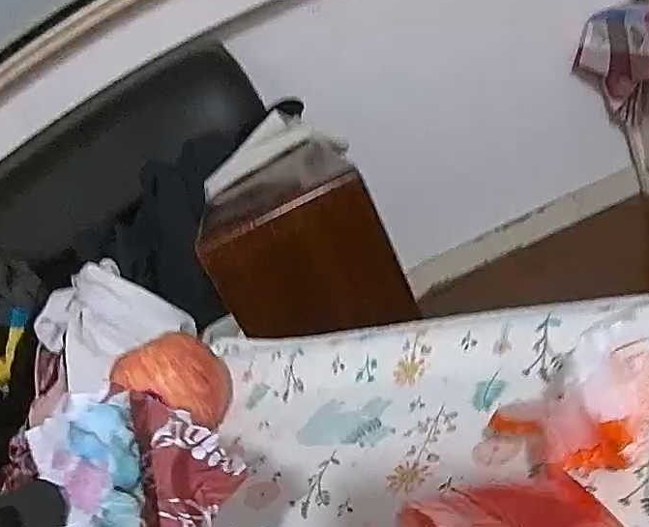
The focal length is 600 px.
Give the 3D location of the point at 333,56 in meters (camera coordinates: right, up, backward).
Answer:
(0.005, 0.473, -1.301)

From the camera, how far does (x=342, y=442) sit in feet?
1.036

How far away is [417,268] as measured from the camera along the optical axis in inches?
58.90

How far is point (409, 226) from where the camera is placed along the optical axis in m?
1.464

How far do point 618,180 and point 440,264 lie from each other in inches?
22.29

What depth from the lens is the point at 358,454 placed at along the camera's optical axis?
30.0 centimetres

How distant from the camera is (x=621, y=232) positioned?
1376 millimetres

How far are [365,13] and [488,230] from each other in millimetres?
638

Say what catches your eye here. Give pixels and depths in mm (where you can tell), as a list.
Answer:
- clear-and-orange wrapper (604,400)
- wad (132,486): 180 mm

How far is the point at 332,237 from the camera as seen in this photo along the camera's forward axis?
1.969ft

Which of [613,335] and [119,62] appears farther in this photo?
[119,62]

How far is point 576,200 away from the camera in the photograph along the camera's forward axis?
1508 mm

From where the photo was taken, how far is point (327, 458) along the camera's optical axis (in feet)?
1.018

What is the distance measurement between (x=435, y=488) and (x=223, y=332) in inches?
22.64

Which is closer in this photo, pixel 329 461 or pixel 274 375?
pixel 329 461

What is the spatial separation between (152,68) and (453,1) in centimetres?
68.7

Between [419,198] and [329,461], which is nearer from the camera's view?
[329,461]

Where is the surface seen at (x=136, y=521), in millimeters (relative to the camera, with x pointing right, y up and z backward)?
(-62, -77, -168)
